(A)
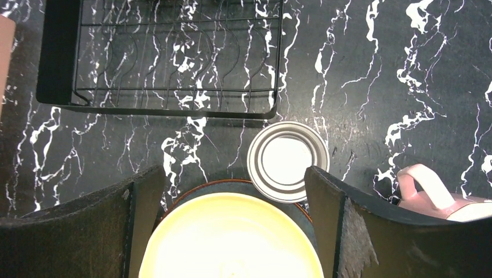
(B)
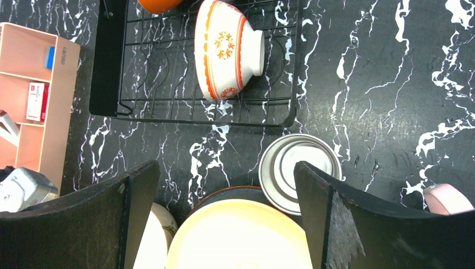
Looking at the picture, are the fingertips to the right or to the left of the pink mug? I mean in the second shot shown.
left

